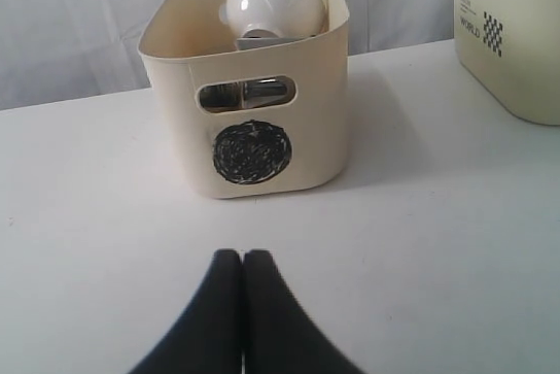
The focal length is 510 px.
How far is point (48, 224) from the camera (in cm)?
47.8
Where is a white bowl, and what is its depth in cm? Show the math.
Location: (272, 1)
Edge pixels: (226, 3), (323, 3)
Size in pixels = 323 − 226 = 97 px
Physical size ≈ 10.3 cm
Depth = focal length × physical size / size in pixels = 510 × 10.3 / 97 = 54.2 cm
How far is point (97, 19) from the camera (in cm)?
75.5
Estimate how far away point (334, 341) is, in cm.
31.2
